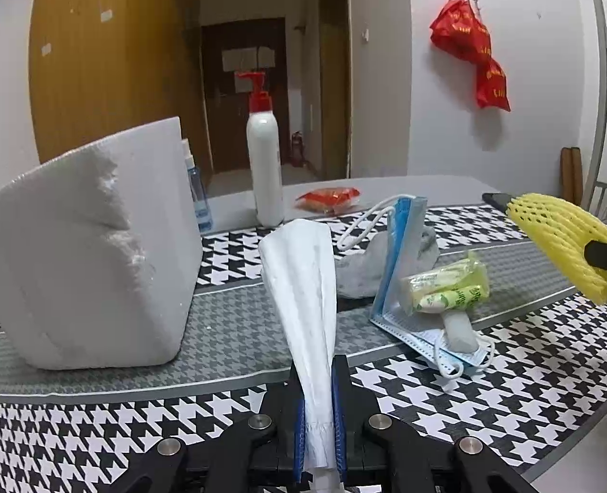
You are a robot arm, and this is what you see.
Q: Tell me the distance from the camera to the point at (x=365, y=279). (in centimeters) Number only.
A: 26.1
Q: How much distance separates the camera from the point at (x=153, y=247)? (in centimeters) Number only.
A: 18.5
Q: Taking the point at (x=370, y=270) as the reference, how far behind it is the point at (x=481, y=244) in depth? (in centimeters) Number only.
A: 5.6
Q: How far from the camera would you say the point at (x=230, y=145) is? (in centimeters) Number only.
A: 364.2
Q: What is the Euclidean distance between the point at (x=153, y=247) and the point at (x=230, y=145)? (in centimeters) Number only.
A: 380.5
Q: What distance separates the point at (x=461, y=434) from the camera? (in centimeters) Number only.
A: 13.0
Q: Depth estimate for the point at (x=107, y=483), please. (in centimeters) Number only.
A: 10.6
